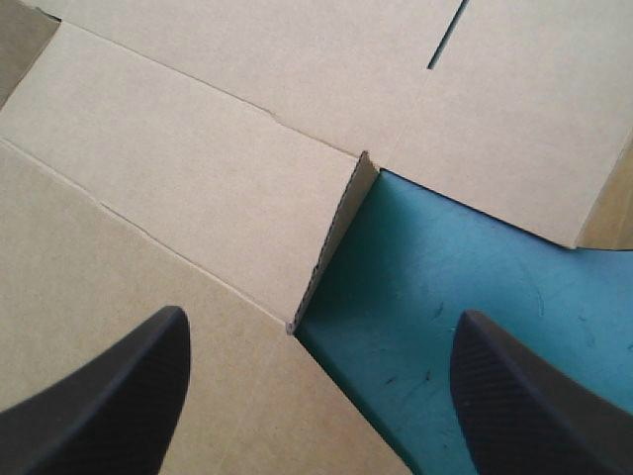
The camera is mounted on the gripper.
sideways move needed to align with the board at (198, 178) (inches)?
3.0 in left
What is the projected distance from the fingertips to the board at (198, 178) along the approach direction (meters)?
0.199 m
